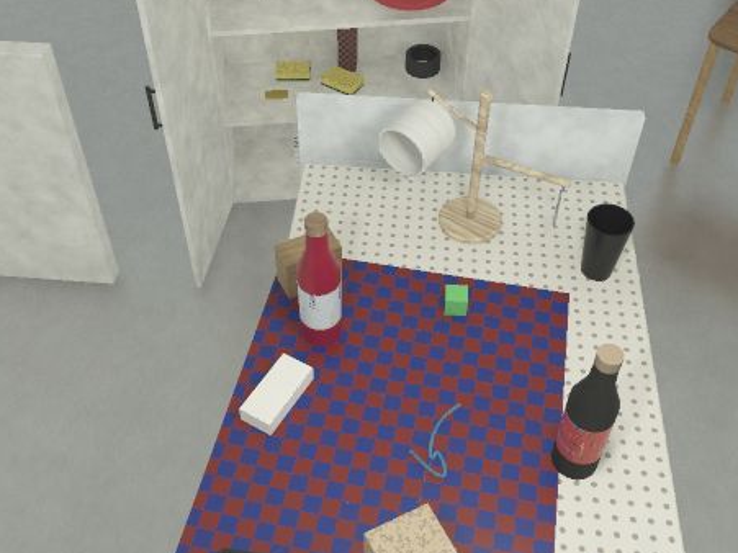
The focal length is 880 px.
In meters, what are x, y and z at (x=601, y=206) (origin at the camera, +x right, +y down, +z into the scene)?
(0.348, -0.105, 1.323)

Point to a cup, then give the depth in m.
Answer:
[604,246], 1.300 m

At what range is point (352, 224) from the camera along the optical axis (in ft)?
4.743

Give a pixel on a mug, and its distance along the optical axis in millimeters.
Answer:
(423, 131), 1294 millimeters

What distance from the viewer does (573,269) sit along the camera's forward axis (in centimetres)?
138.5

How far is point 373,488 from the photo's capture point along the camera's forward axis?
113.5cm

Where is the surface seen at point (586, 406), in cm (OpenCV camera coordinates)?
(25.3, 15.1, 103.8)

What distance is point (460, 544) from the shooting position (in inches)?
42.84

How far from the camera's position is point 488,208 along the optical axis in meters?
1.453

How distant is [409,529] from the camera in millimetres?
993

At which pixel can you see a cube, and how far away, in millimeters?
[455, 300], 1299 millimeters

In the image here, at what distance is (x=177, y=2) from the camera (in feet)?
6.251

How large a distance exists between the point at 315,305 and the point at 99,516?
40.13 inches

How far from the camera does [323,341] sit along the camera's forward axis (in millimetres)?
1272
